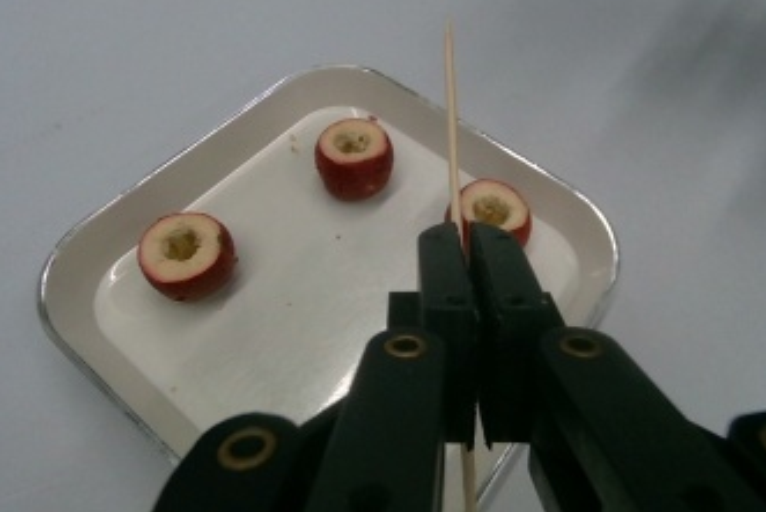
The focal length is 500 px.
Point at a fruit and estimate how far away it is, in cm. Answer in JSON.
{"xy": [186, 253], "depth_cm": 16.7}
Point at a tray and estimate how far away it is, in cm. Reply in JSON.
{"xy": [246, 350], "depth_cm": 16.1}
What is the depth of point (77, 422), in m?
0.15
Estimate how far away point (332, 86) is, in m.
0.22
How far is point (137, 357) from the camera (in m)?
0.16
